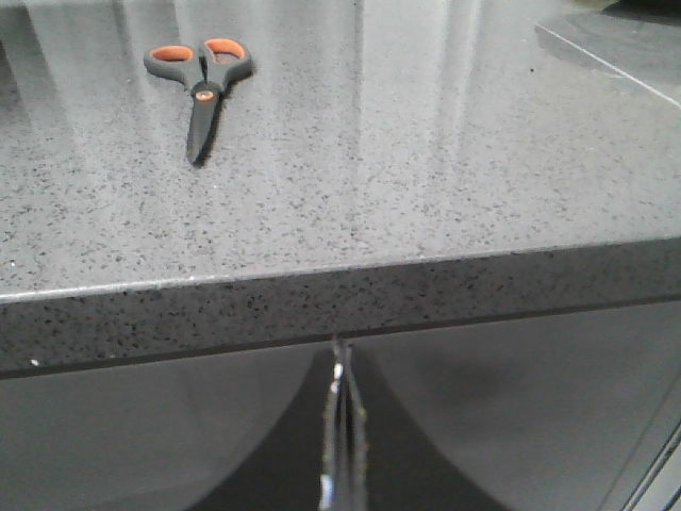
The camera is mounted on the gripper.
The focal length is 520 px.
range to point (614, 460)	0.337 m
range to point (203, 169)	0.280 m
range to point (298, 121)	0.331 m
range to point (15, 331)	0.208 m
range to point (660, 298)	0.260 m
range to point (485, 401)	0.281 m
